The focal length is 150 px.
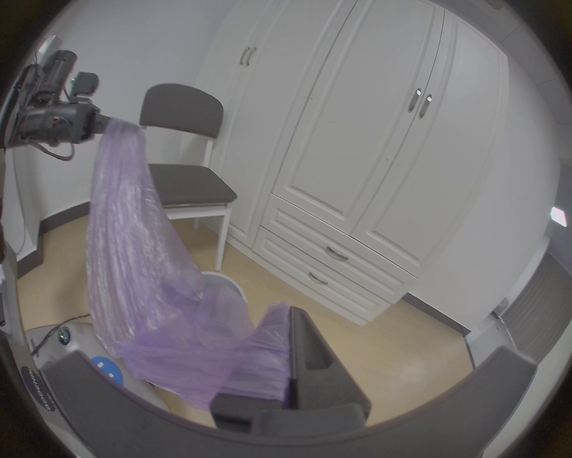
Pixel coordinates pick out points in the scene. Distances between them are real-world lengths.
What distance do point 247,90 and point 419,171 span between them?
82.6 cm

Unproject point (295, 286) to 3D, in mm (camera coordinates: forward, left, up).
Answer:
(861, -54, -327)

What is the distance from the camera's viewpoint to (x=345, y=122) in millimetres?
488

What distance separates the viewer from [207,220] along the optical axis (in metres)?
0.993

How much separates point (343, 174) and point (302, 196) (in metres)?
0.193

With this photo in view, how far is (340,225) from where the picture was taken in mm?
636

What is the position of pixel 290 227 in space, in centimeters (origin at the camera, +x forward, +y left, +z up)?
(73.2, -2.3, 0.8)

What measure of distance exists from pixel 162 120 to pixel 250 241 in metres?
0.754

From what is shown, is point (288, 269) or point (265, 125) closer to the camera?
point (265, 125)

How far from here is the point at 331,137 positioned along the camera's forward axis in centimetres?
52.9

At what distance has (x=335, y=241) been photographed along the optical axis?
2.173 ft

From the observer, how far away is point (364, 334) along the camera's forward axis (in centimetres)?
73.1

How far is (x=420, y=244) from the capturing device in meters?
0.514

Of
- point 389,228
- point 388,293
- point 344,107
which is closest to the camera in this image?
point 344,107

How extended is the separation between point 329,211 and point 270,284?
0.515 meters

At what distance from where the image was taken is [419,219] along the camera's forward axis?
0.491 m

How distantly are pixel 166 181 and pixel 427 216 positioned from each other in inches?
39.03

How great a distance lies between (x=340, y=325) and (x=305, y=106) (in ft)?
3.518

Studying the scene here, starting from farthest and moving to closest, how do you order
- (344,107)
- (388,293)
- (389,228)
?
1. (388,293)
2. (389,228)
3. (344,107)

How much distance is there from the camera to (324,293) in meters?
0.789

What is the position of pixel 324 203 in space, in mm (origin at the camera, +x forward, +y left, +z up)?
(634, -163, 107)

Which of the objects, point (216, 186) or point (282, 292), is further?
point (282, 292)

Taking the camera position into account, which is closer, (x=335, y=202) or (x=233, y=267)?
(x=335, y=202)
